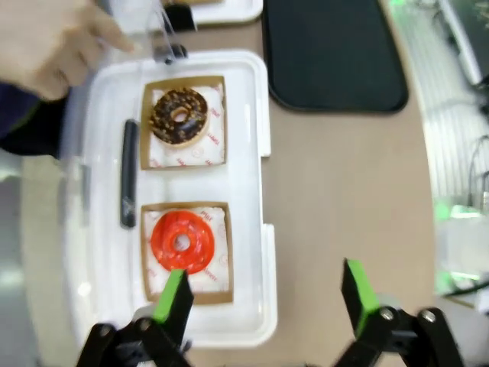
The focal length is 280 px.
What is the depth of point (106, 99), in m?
0.437
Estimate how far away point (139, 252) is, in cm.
40.6
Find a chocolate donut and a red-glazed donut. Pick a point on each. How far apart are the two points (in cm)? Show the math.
Chocolate donut: at (179, 116), depth ≈ 41.7 cm
Red-glazed donut: at (176, 223), depth ≈ 37.4 cm
Difference in the image plane ≈ 16.1 cm
Depth difference = 41.7 − 37.4 = 4.3 cm
Distance = √(difference in the image plane² + depth difference²) = √(16.1² + 4.3²) = 16.7 cm
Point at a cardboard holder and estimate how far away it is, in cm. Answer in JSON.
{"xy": [212, 297], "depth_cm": 38.2}
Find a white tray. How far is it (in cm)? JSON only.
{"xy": [104, 279], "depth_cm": 39.9}
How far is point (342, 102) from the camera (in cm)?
43.5
